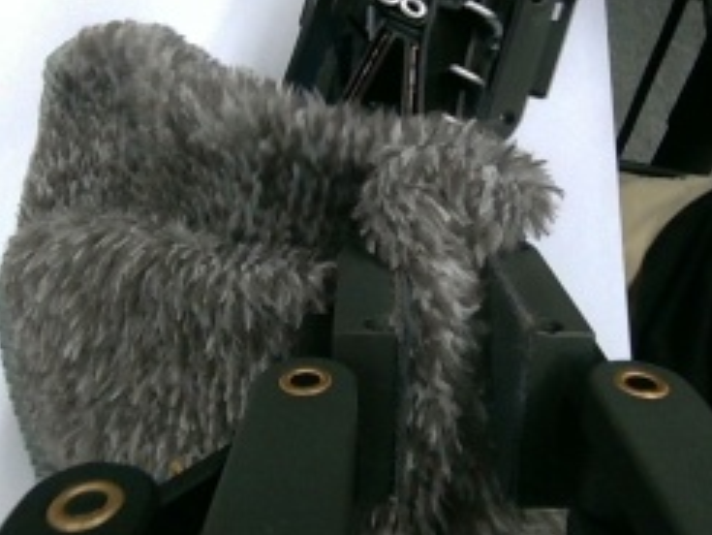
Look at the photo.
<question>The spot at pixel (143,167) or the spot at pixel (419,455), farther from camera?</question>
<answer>Probably the spot at pixel (143,167).</answer>
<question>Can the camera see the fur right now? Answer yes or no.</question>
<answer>Yes</answer>
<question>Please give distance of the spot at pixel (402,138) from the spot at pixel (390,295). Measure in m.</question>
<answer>Best guess: 0.031 metres.</answer>
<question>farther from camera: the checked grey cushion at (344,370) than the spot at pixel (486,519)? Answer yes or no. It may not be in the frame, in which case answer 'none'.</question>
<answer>none</answer>
